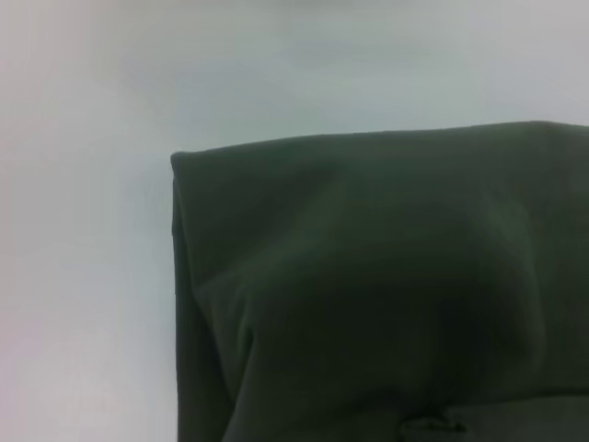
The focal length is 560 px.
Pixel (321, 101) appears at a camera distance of 251 mm.
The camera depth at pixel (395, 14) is 274 mm.
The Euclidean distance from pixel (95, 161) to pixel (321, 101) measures 100 mm.
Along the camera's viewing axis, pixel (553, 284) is 210 mm out.
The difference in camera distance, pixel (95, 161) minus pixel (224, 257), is 32 mm.
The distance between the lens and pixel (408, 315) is 177 mm.
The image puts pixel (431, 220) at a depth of 186 mm.
